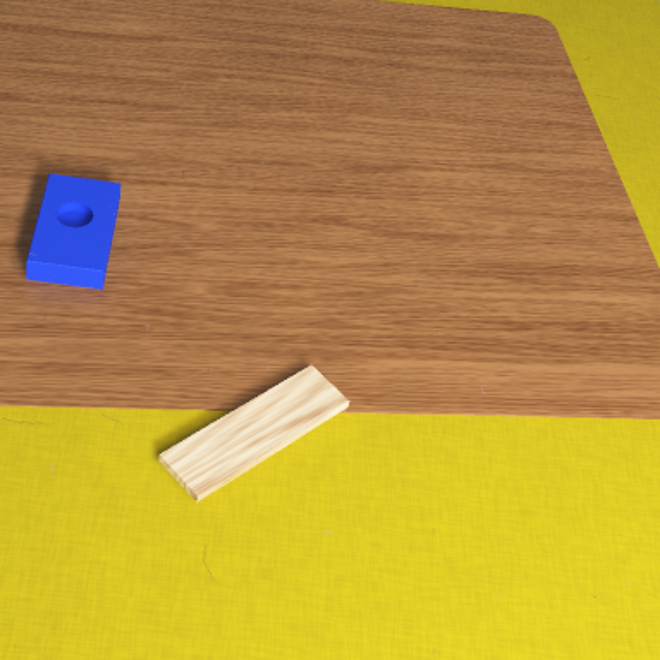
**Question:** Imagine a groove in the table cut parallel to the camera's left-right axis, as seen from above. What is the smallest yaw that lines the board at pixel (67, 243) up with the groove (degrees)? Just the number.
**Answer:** 90

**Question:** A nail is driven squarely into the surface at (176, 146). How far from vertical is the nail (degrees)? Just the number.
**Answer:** 0

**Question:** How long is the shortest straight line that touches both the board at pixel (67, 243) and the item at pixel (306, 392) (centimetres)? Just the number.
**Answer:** 10.5

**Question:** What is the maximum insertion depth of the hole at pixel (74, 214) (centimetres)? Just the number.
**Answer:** 0.6

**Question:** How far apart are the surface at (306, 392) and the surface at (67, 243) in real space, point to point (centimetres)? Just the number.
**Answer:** 15.2

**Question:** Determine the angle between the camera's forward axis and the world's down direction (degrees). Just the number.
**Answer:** 44

